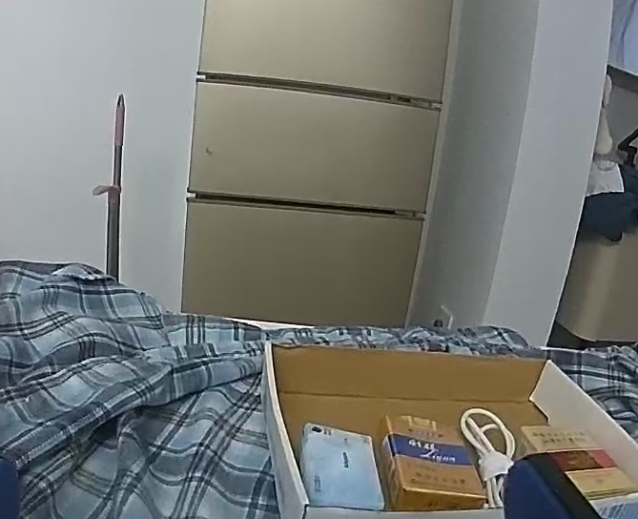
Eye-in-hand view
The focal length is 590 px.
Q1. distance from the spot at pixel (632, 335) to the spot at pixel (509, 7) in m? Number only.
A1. 1.03

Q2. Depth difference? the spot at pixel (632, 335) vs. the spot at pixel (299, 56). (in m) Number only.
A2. 0.48

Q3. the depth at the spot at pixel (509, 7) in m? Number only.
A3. 1.43

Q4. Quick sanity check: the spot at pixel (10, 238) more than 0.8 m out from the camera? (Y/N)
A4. Y.

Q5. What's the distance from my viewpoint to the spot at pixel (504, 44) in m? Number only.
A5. 1.47

